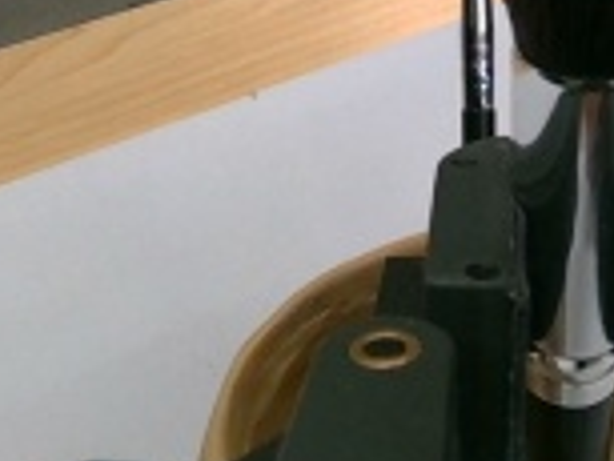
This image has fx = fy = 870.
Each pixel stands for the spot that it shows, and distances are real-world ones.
### So how far is pixel 238,6 from pixel 154,226? Use a full sentence.
distance from pixel 238,6 to pixel 154,226 is roughly 13.7 centimetres

### How far does the camera sit from pixel 154,226? Use a full sentence.
The range from the camera to pixel 154,226 is 26.3 centimetres.

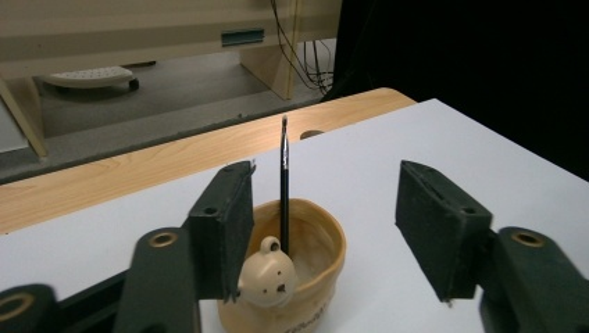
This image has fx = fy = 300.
### So how far is pixel 82,85 from pixel 331,39? Use a full sentence.
distance from pixel 82,85 to pixel 331,39 is roughly 136.9 centimetres

### How far does the camera sit from pixel 478,222? Use a full sentence.
The range from the camera to pixel 478,222 is 6.8 centimetres.

